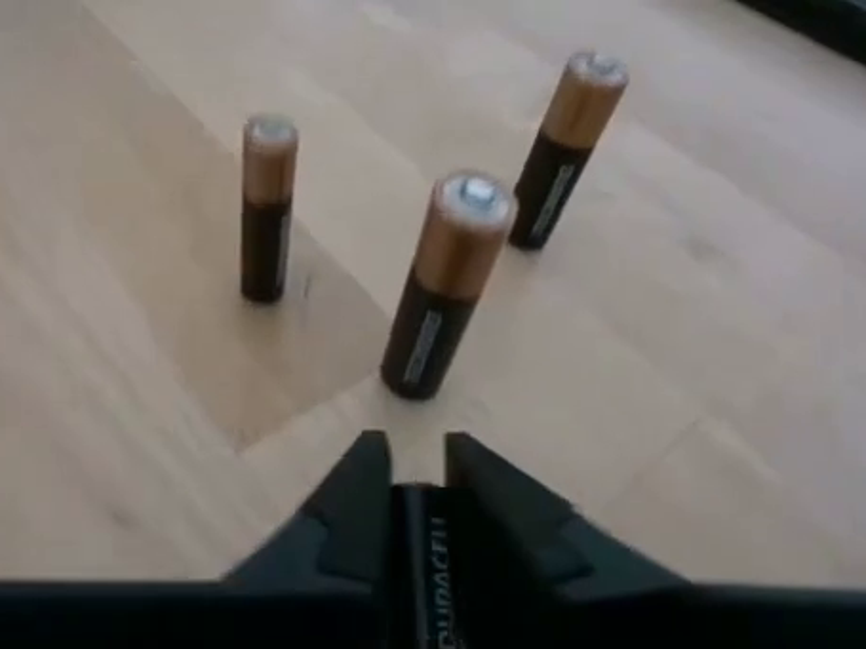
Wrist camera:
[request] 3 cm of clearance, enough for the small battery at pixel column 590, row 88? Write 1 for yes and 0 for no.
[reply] 1
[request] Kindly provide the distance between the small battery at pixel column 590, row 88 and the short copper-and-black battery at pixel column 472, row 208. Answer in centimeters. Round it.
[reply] 6 cm
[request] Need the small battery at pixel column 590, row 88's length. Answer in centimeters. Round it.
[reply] 5 cm
